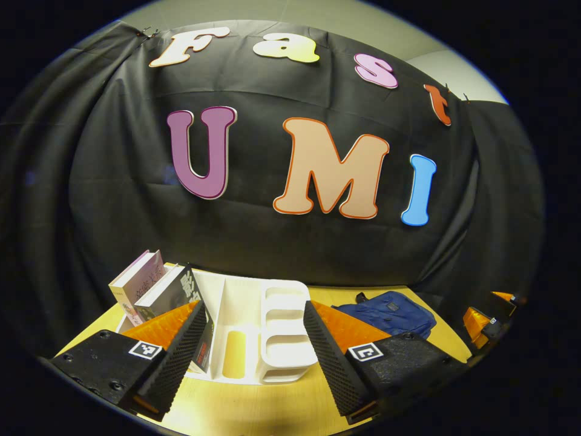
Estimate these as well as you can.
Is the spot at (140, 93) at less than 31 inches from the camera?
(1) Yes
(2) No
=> (1)
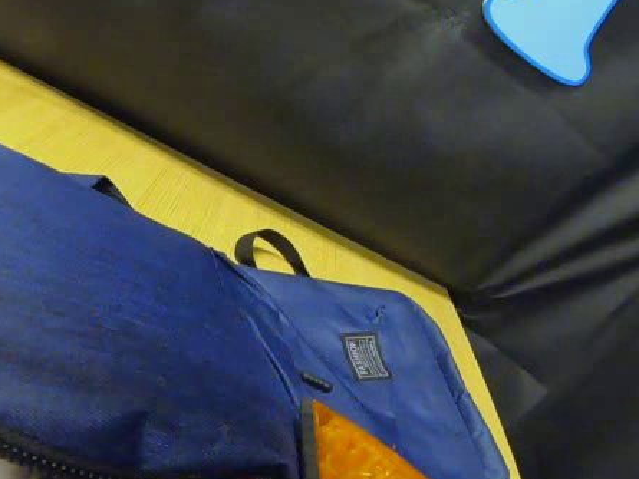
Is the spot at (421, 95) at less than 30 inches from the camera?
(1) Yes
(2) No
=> (1)
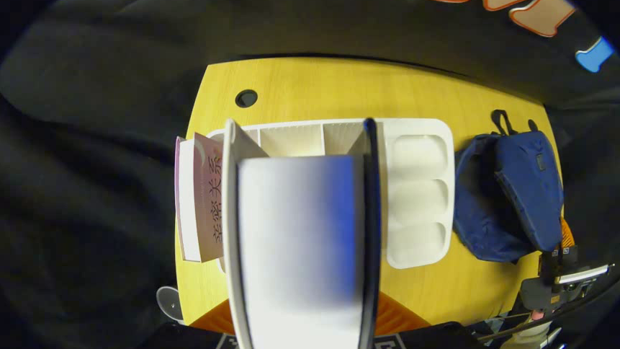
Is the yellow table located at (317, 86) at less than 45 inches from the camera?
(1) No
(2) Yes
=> (2)
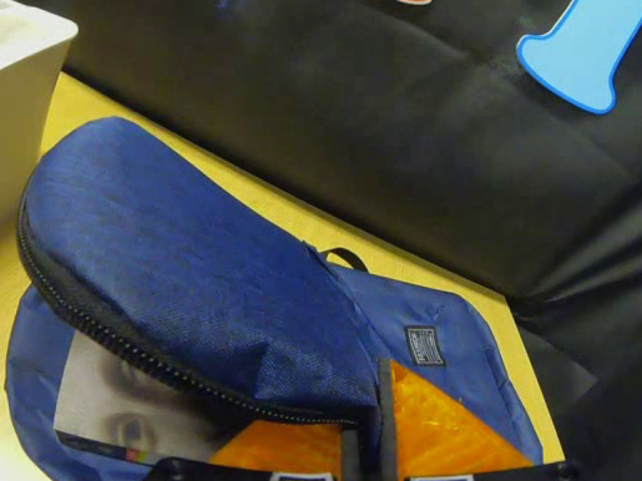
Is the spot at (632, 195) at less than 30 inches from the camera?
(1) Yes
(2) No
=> (1)
